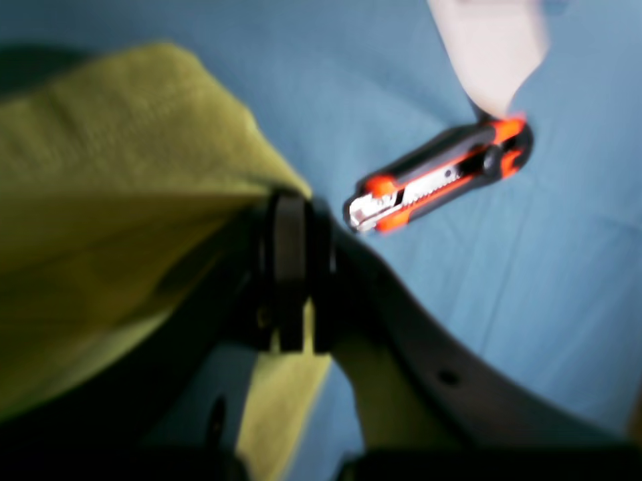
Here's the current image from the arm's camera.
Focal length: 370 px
- depth from camera for the spot at pixel (483, 310)
A rough figure will do.
- Maybe 30 centimeters.
- depth from camera for the spot at pixel (356, 200)
A rough figure will do.
- Maybe 19 centimeters.
- depth from camera for the spot at pixel (442, 303)
A rough figure will do.
- Maybe 27 centimeters.
